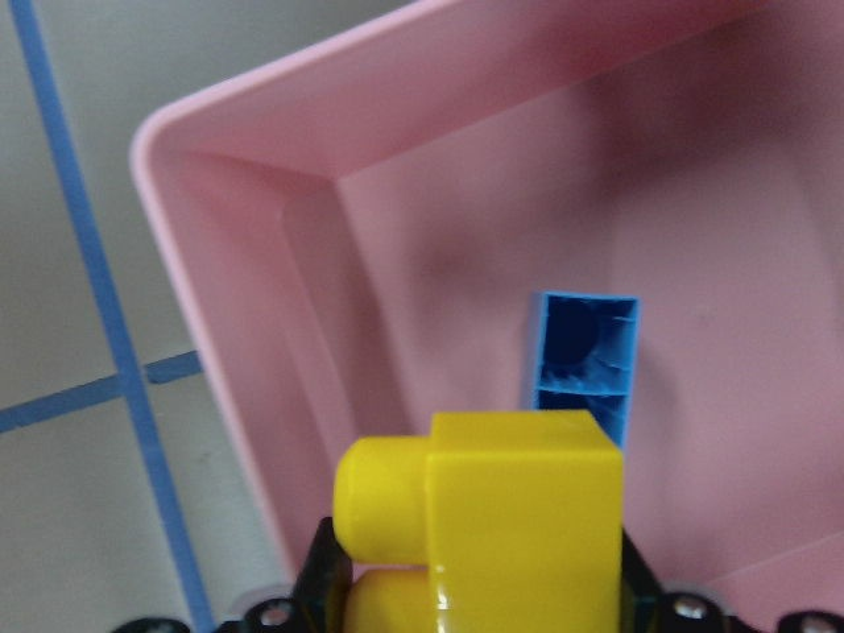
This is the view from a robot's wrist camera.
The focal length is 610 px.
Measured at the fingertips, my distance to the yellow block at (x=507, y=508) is 37 millimeters.
